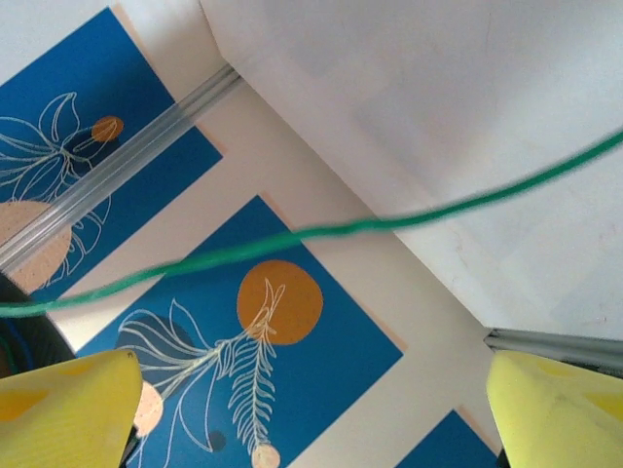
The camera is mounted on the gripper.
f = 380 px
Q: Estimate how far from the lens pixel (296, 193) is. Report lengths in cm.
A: Roughly 76.3 cm.
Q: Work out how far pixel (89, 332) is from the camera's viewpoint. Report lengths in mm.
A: Somewhere near 732 mm.
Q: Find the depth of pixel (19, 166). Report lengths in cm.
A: Roughly 63.0 cm.
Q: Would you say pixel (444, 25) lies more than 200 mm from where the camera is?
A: Yes
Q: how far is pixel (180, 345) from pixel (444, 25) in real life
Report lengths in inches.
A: About 26.4 in.
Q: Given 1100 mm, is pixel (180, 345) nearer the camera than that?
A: Yes
